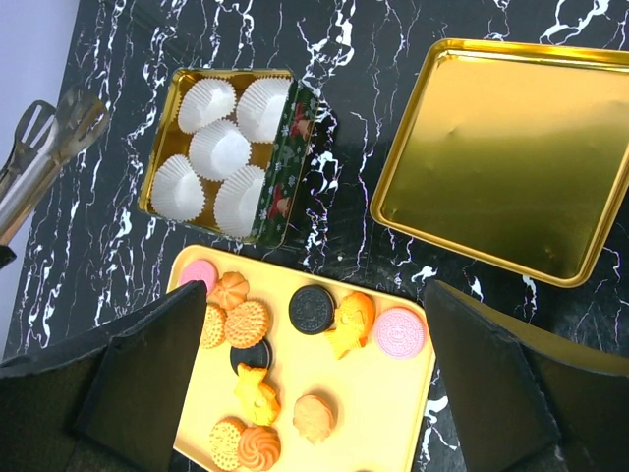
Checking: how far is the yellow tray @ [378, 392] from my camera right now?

33.2cm

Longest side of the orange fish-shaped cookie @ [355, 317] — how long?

6.4cm

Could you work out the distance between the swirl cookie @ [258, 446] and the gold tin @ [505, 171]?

32.8cm

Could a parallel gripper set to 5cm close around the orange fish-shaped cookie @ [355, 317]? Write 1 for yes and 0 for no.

1

